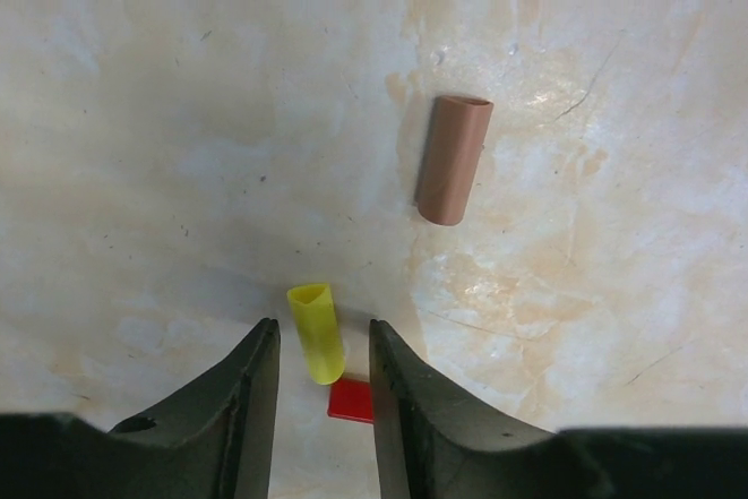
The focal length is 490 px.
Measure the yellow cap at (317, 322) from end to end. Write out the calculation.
True span ≈ 3.2 cm
Opposite edges: (306, 285), (334, 380)
Apparent span = √((334 − 306)² + (380 − 285)²) = 99 px
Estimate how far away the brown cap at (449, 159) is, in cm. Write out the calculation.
True span ≈ 3.1 cm
Opposite edges: (433, 221), (465, 98)
Apparent span = √((465 − 433)² + (221 − 98)²) = 127 px
Depth = focal length × true span ÷ apparent span = 490 × 3.1 ÷ 127 = 12.0 cm
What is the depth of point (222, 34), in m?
0.12
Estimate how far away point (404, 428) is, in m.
0.09
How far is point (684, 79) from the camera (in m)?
0.11
